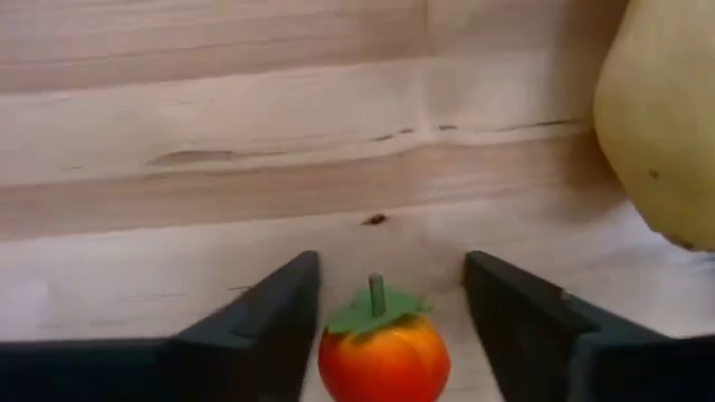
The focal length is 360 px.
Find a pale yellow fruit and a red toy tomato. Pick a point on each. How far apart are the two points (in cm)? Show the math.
Pale yellow fruit: at (654, 112), depth ≈ 7.6 cm
Red toy tomato: at (383, 357), depth ≈ 8.5 cm
Gap in the image plane ≈ 7.9 cm
Depth gap = 8.5 - 7.6 = 0.9 cm
Total distance = sqrt(gap in the image plane^2 + depth gap^2) = sqrt(7.9^2 + 0.9^2) = 8.0 cm
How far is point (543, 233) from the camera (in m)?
0.111
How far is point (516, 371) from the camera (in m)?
0.077
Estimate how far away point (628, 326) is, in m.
0.062
